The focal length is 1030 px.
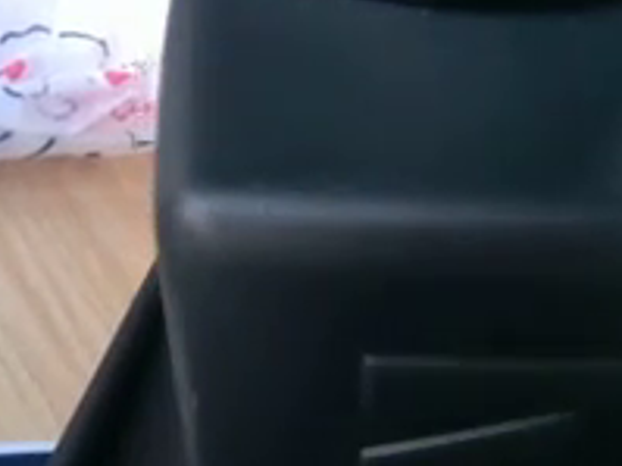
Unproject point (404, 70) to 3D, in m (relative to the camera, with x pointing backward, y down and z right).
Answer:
(-0.054, -0.008, 0.005)

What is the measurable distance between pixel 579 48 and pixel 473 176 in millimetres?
11

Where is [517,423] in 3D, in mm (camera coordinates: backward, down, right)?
(-57, 11, 11)

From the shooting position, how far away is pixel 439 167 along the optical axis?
50mm

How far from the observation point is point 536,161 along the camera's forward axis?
2.00 inches

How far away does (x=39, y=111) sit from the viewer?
1.014 feet

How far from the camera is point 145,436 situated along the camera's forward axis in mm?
87

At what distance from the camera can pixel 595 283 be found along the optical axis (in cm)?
5.0

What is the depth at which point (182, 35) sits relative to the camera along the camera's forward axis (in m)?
0.058

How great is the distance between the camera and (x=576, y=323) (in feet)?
0.170

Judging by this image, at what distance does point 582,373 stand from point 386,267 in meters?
0.013

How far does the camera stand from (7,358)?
0.261m

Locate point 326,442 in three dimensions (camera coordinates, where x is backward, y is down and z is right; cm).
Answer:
(-5.8, 1.2, 0.1)

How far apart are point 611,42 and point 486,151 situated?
11 millimetres

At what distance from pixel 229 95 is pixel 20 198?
28.2 cm

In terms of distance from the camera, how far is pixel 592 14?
57 millimetres

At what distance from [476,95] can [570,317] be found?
0.041ft
